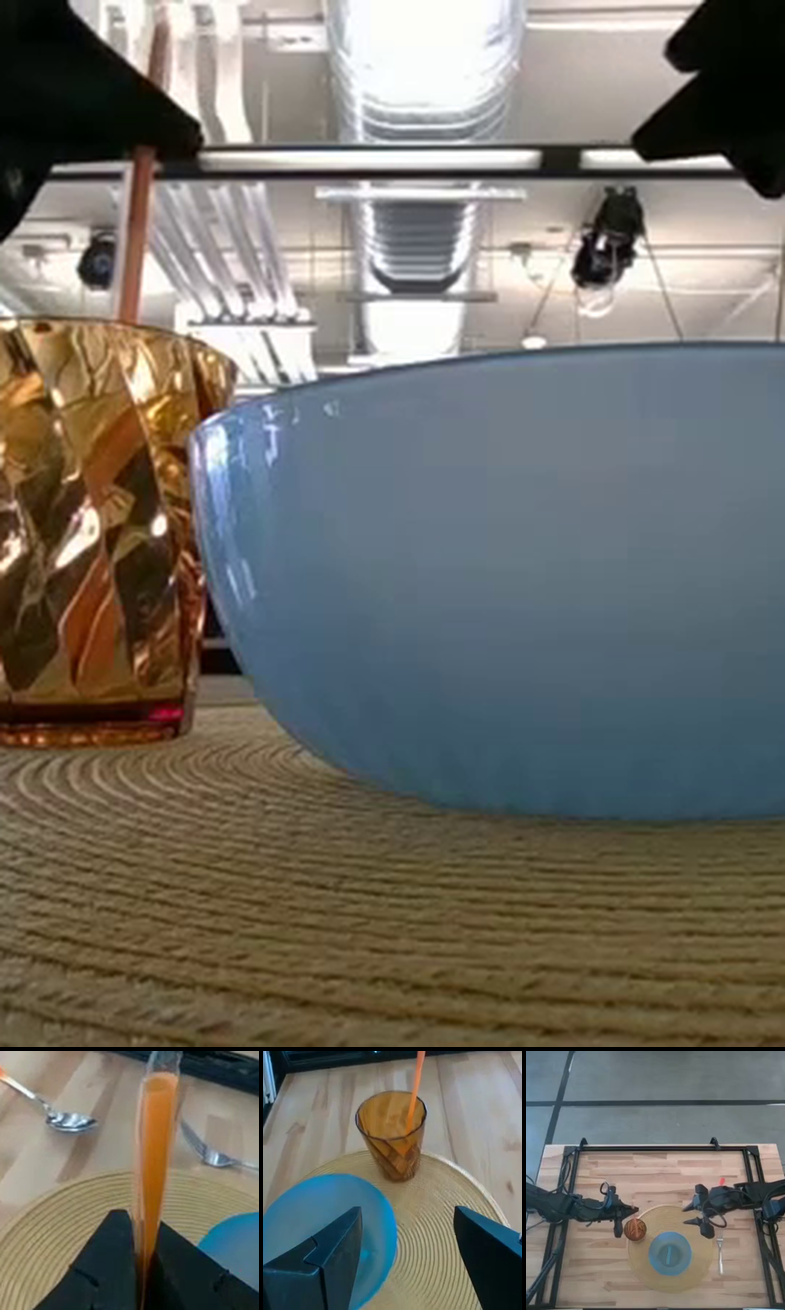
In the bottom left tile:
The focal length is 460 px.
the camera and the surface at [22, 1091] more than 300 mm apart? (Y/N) Y.
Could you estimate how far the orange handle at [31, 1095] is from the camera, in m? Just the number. 0.503
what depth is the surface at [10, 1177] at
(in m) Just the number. 0.410
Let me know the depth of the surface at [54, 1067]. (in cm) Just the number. 56.5
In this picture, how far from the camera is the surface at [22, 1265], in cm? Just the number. 34.4
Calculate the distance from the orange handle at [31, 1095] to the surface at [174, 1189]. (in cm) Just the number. 19.2
